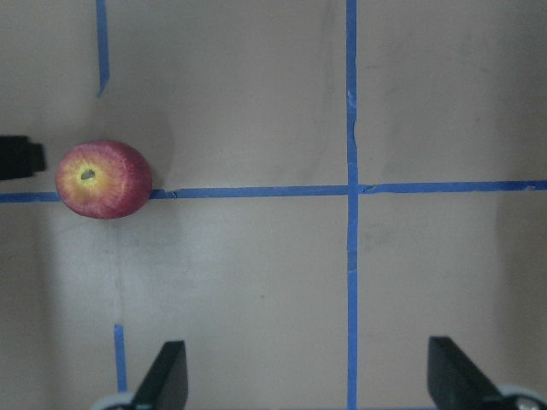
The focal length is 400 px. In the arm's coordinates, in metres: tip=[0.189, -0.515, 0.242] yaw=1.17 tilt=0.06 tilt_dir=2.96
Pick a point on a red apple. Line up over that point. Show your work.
Red apple: pixel (103, 177)
Where the gripper would land: (291, 249)
Gap right in the image ≈ -0.159 m
Gap up in the image ≈ 0.077 m
Image right, in the arm's axes = (cos(yaw), sin(yaw)) = (cos(1.17), sin(1.17)) = (0.390, 0.921)
Image up, in the arm's axes = (-sin(yaw), cos(yaw)) = (-0.921, 0.390)
Move = gap right · image right + gap up · image up = -0.159 · (0.390, 0.921) + 0.077 · (-0.921, 0.390) = (-0.133, -0.116) m
Goal = tip + move = (0.189, -0.515) + (-0.133, -0.116) = (0.056, -0.631) m
Length of the move = √((-0.133)² + (-0.116)²) = 0.176 m
Lined up before the move (within 0.02 m)? 0.176 ≥ 0.02, so no
